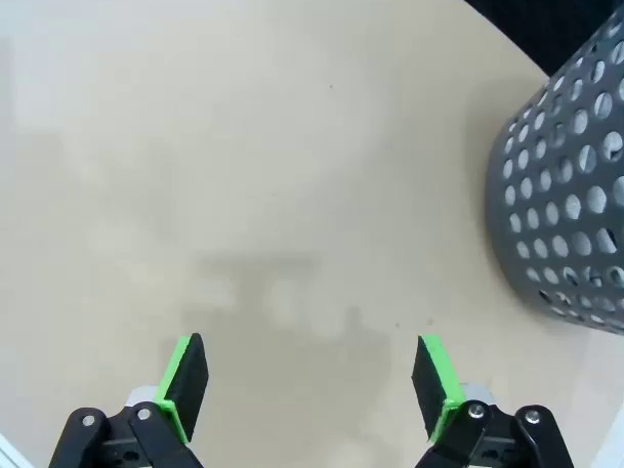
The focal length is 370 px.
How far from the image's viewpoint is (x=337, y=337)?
9.65 inches

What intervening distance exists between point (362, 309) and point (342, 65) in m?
0.188

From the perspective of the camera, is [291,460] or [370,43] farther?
[370,43]

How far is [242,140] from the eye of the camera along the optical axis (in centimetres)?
25.2

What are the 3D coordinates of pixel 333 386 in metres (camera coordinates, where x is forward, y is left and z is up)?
(0.240, -0.015, -0.104)

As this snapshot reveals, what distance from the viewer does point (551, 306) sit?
0.759ft

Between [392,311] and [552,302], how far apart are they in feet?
0.395

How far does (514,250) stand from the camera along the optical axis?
242 mm

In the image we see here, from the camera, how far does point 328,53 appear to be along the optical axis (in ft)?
0.898

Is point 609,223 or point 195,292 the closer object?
point 609,223

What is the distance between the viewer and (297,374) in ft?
0.777

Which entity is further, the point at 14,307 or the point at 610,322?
the point at 14,307

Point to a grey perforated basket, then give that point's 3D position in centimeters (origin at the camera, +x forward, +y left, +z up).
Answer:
(574, 190), at (16.6, -14.2, 2.4)

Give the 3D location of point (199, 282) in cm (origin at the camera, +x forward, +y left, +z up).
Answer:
(23.4, 7.4, -3.1)

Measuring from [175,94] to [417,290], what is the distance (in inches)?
8.95

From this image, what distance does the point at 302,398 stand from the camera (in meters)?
0.235

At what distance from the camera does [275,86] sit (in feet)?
0.859

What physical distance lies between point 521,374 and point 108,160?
368 millimetres
